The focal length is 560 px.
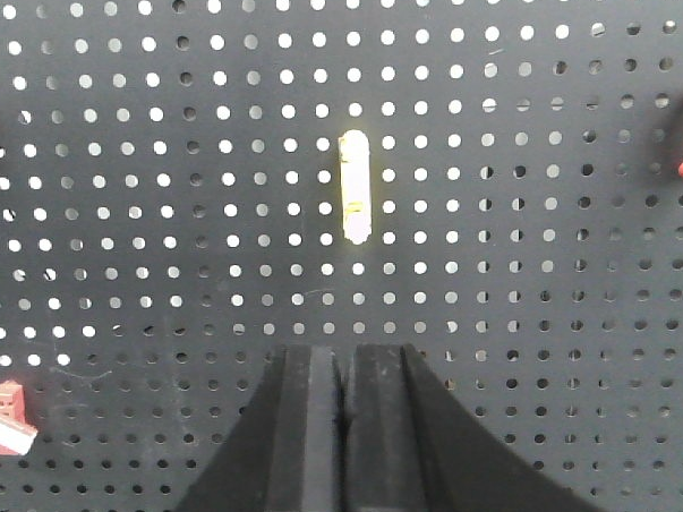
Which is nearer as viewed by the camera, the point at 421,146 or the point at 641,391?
the point at 421,146

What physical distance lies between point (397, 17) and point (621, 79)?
4.33 inches

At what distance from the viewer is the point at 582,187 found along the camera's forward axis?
0.906ft

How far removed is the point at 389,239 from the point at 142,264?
0.421 feet

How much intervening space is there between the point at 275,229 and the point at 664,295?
0.659ft

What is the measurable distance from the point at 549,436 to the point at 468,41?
0.695 ft

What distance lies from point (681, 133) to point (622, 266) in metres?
0.070

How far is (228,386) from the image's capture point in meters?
0.309

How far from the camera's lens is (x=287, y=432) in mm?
84

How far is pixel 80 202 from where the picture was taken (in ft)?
0.934

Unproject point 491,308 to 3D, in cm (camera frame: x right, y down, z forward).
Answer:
(7.8, 2.7, 29.2)

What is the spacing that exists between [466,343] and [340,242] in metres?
0.085

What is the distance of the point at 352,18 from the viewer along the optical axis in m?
0.259

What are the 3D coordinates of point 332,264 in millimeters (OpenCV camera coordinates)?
(-5, 4, 288)

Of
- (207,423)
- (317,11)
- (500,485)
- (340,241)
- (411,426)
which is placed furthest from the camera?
(207,423)

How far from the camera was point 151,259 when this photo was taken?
11.48 inches

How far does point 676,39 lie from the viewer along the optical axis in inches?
10.21

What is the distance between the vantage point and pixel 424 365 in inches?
4.10

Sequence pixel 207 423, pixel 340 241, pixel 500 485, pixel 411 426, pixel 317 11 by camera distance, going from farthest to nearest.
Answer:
pixel 207 423, pixel 340 241, pixel 317 11, pixel 411 426, pixel 500 485

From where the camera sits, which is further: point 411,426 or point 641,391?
point 641,391

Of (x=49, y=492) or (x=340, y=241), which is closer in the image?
(x=340, y=241)

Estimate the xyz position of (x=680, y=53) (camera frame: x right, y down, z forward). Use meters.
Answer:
(0.158, -0.095, 0.261)

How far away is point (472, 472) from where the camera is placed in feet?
0.229
